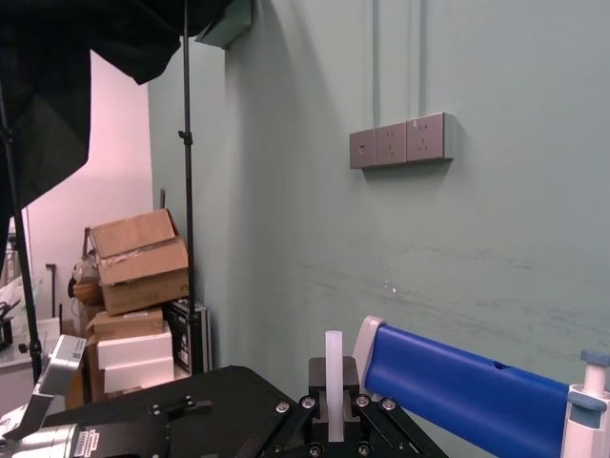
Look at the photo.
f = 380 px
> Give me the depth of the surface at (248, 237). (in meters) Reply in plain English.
The surface at (248, 237) has a depth from the camera of 1.420 m.
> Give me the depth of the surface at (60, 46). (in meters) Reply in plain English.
The camera sees the surface at (60, 46) at a depth of 1.104 m.
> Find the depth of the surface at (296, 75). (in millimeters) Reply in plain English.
The estimated depth of the surface at (296, 75) from the camera is 1108 mm.
